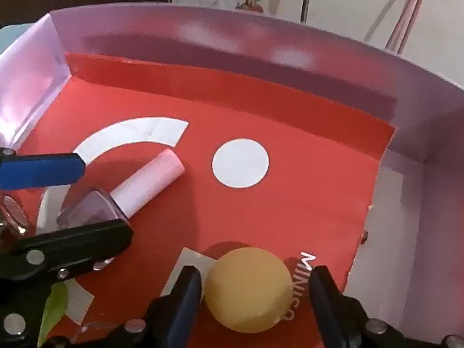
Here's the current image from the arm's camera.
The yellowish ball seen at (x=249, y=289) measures 0.04 m across.
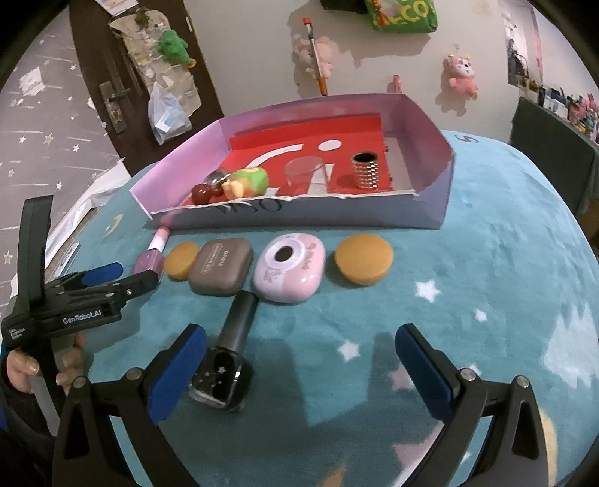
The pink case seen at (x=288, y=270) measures 0.04 m across.
